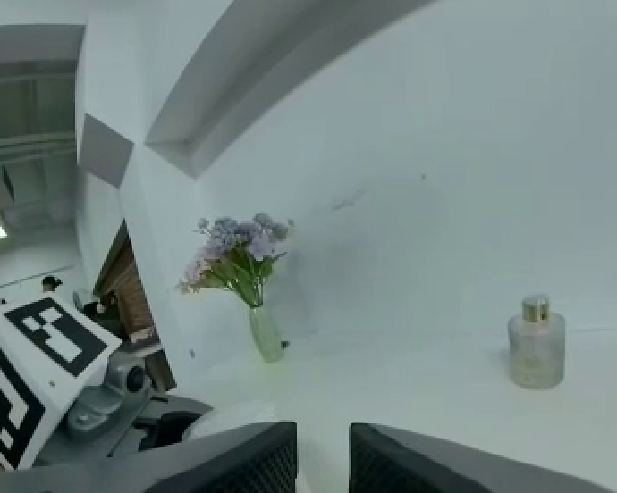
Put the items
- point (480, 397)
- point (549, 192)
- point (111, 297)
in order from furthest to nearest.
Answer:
point (111, 297) > point (549, 192) > point (480, 397)

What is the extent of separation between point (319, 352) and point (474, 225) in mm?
397

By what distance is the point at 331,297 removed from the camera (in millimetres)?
618

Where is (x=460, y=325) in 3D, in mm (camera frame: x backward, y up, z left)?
(-416, -132, -266)

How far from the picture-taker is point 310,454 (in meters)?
0.255

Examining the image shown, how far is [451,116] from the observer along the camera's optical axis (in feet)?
1.289

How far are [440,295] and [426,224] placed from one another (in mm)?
128

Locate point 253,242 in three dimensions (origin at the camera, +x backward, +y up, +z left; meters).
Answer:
(-0.501, 0.009, 0.102)

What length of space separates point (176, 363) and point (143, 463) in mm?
1160

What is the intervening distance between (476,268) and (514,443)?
0.912ft

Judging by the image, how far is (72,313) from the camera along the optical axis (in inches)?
5.69

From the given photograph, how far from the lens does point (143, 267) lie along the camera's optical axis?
1.039 meters

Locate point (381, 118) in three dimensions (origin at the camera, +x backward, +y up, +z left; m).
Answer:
(-0.477, 0.237, -0.130)

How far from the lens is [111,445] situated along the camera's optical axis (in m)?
0.104

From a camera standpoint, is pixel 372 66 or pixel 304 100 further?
pixel 304 100

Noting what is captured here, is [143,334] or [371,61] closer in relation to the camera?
[371,61]

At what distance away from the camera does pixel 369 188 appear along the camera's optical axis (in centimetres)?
51.6

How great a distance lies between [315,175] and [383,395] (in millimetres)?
463

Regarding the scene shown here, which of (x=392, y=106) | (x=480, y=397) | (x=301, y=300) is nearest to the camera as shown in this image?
(x=480, y=397)

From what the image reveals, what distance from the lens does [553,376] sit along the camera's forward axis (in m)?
0.213

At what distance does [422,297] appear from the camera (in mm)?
463

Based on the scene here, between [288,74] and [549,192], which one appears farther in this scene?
[288,74]

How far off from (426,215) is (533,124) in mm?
219
